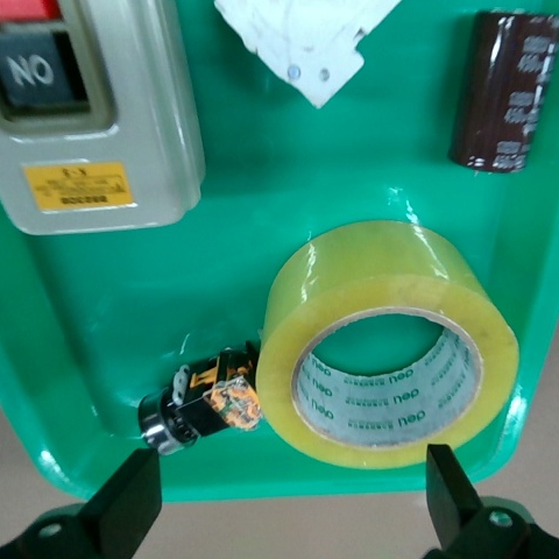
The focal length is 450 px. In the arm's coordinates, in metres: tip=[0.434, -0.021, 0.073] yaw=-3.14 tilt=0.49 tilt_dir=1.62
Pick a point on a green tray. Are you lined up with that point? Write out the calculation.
Green tray: at (76, 325)
Where the gripper would land: (296, 396)
Offset right in the image ≈ -0.109 m
Offset up in the image ≈ 0.007 m
Image right, in the arm's axes = (cos(yaw), sin(yaw)) = (cos(-3.14), sin(-3.14)) = (-1.000, -0.002)
Image up, in the arm's axes = (-sin(yaw), cos(yaw)) = (0.002, -1.000)
Move = offset right × image right + offset up × image up = -0.109 × (-1.000, -0.002) + 0.007 × (0.002, -1.000) = (0.109, -0.007) m
Target = tip + move = (0.434, -0.021) + (0.109, -0.007) = (0.543, -0.028) m
Length of the move = √(0.109² + (-0.007)²) = 0.109 m
Lined up (within 0.02 m)? 0.109 ≥ 0.02, so no
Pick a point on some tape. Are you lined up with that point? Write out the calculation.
Tape: at (368, 270)
Where the gripper would land: (296, 396)
Offset right in the image ≈ 0.029 m
Offset up in the image ≈ 0.056 m
Image right, in the arm's axes = (cos(yaw), sin(yaw)) = (cos(-3.14), sin(-3.14)) = (-1.000, -0.002)
Image up, in the arm's axes = (-sin(yaw), cos(yaw)) = (0.002, -1.000)
Move = offset right × image right + offset up × image up = 0.029 × (-1.000, -0.002) + 0.056 × (0.002, -1.000) = (-0.029, -0.056) m
Target = tip + move = (0.434, -0.021) + (-0.029, -0.056) = (0.405, -0.077) m
Length of the move = √((-0.029)² + (-0.056)²) = 0.063 m
Lined up (within 0.02 m)? 0.063 ≥ 0.02, so no
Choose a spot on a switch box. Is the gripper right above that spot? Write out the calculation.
Switch box: at (70, 92)
Where the gripper would land: (296, 396)
Offset right in the image ≈ -0.055 m
Offset up in the image ≈ 0.121 m
Image right, in the arm's axes = (cos(yaw), sin(yaw)) = (cos(-3.14), sin(-3.14)) = (-1.000, -0.002)
Image up, in the arm's axes = (-sin(yaw), cos(yaw)) = (0.002, -1.000)
Move = offset right × image right + offset up × image up = -0.055 × (-1.000, -0.002) + 0.121 × (0.002, -1.000) = (0.055, -0.121) m
Target = tip + move = (0.434, -0.021) + (0.055, -0.121) = (0.489, -0.142) m
Length of the move = √(0.055² + (-0.121)²) = 0.133 m
Lined up (within 0.02 m)? 0.133 ≥ 0.02, so no
